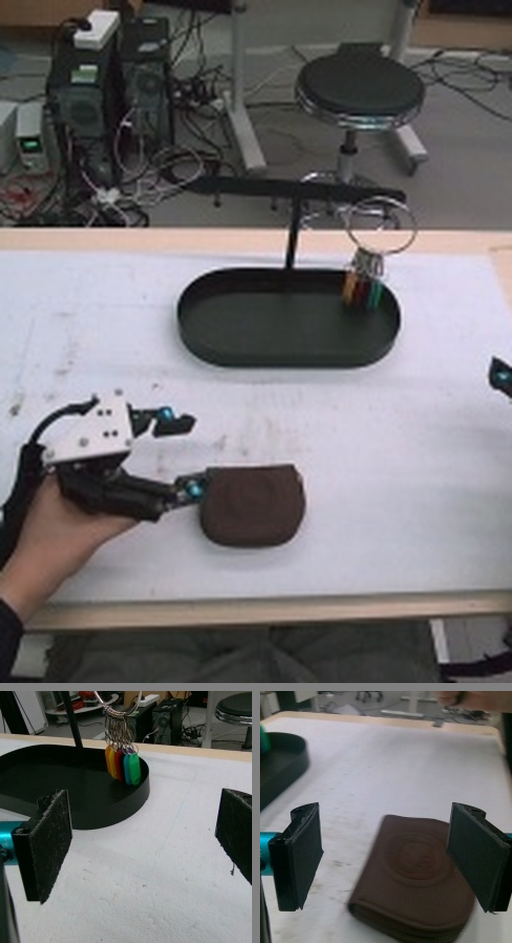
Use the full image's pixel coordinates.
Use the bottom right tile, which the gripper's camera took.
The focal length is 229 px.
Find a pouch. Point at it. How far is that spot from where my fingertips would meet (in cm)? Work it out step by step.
Where the fingertips would meet: at (384, 832), depth ≈ 11.4 cm
Pouch: at (421, 875), depth ≈ 16.8 cm
Forward = object depth - fingertip depth = 16.8 - 11.4 = 5.4 cm
Right of the fingertips ≈ 3.2 cm
Down from the fingertips ≈ 3.6 cm
Total distance = √(forward² + right² + down²) = √(5.4² + 3.2² + 3.6²) = 7.2 cm
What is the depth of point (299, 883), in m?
0.080
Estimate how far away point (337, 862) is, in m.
0.213
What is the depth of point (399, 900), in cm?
15.3
